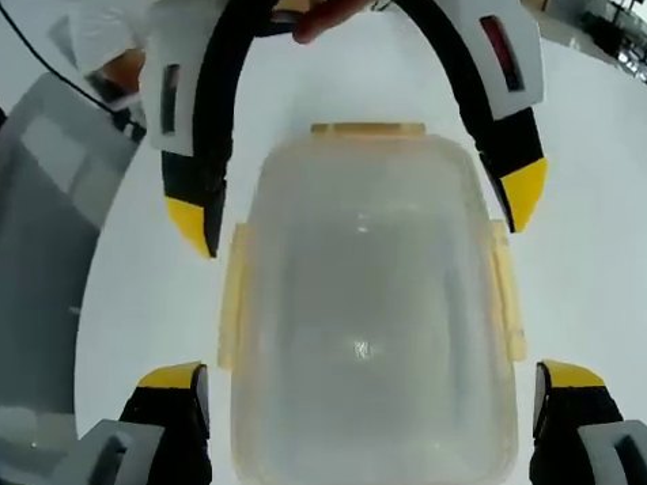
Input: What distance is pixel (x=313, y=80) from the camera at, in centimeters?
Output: 29.3cm
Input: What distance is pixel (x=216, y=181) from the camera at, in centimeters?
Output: 10.7cm
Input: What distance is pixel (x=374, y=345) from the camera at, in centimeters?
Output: 15.9cm
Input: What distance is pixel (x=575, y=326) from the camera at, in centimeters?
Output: 14.5cm
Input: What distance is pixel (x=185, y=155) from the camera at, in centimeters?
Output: 9.5cm
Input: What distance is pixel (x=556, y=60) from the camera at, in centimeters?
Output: 30.7cm
